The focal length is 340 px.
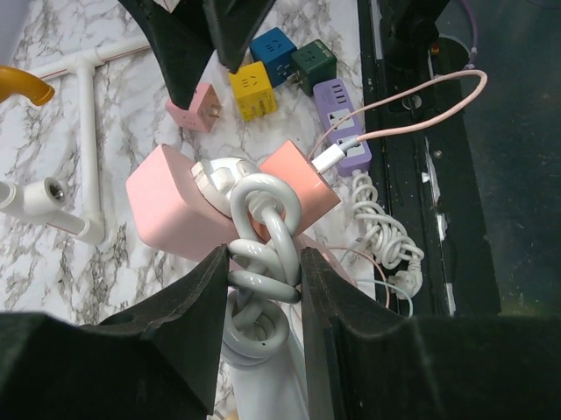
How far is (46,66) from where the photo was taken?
2.113 feet

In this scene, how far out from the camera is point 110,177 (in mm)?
571

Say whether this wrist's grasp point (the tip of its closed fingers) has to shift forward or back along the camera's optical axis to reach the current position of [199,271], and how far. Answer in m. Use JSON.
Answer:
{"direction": "back", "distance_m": 0.037}

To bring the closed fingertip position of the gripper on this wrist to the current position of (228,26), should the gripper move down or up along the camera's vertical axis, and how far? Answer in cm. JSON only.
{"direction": "up", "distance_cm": 15.1}

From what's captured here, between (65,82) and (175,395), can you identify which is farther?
(65,82)

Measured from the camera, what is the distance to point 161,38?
1.000 ft

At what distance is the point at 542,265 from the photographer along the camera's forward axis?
0.44m

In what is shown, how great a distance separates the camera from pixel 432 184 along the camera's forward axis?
495 mm

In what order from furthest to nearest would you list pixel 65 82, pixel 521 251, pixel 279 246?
pixel 65 82 > pixel 521 251 > pixel 279 246

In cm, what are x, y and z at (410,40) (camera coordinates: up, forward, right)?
(25.3, 49.5, 18.6)

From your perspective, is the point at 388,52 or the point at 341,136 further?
the point at 388,52

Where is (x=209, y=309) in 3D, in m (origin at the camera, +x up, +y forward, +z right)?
(-0.028, 0.102, -0.022)

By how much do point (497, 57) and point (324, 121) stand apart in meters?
0.31

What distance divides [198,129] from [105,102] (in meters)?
0.21

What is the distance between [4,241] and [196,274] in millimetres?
616

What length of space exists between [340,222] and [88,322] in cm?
38.8

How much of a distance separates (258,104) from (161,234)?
1.473 ft

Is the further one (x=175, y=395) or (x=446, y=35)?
(x=446, y=35)

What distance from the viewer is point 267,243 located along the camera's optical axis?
13.8 cm

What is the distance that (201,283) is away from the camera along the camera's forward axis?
0.333ft

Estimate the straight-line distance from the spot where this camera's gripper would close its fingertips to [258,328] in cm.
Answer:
3.2

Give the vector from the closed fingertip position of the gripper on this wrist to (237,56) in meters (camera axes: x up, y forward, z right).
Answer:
(0.132, 0.097, -0.026)

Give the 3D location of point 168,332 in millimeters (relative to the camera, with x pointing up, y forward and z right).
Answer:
(-23, 67, -22)

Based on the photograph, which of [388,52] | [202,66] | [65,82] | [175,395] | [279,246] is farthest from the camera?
[65,82]

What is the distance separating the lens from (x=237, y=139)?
0.57 m

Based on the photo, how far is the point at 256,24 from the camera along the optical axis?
25.4cm

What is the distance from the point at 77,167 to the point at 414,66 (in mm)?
591
